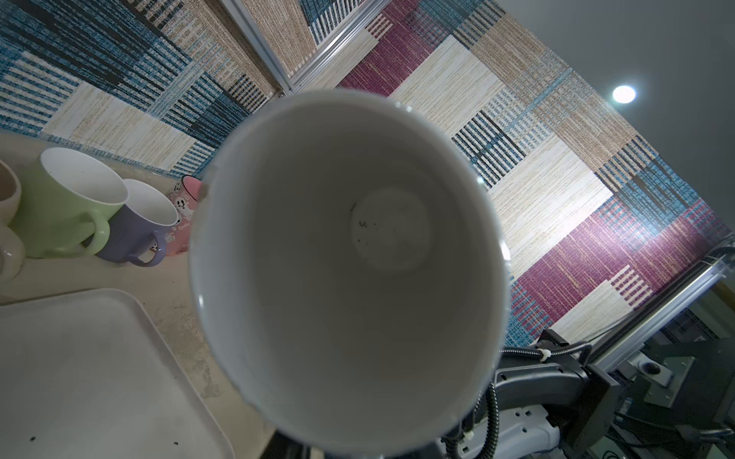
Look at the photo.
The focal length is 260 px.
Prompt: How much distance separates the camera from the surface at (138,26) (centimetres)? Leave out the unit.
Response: 43.3

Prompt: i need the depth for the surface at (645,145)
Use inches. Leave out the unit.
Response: 23.8

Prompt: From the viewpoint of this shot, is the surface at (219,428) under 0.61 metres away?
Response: yes

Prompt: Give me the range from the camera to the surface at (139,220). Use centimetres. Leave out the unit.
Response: 35.7

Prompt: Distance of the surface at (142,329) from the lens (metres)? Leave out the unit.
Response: 0.318

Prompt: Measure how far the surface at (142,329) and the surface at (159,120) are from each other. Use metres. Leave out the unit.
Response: 0.441

